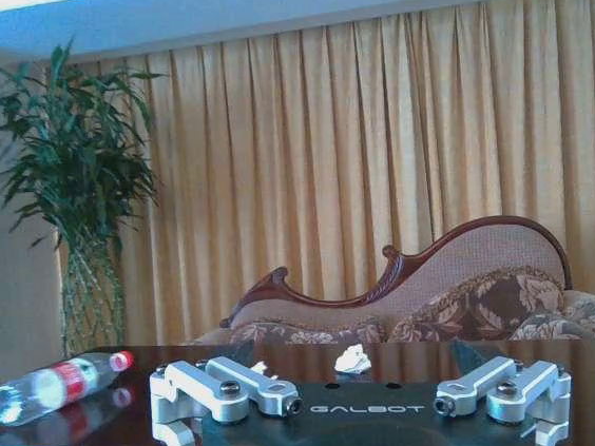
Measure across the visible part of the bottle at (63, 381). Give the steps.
Physical size ≈ 6.0 cm
Edges: (56, 364), (71, 401)
Size in the image = √((71 − 56)² + (401 − 364)²) = 40 px
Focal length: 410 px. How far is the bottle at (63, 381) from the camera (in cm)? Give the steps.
Depth = focal length × physical size / size in the image = 410 × 6.0 / 40 = 61.5 cm
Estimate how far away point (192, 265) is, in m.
2.769
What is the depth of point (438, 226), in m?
2.486
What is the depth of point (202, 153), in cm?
272.0
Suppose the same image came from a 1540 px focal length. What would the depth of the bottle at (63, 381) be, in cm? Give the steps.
Depth = focal length × physical size / size in the image = 1540 × 6.0 / 40 = 231.0 cm
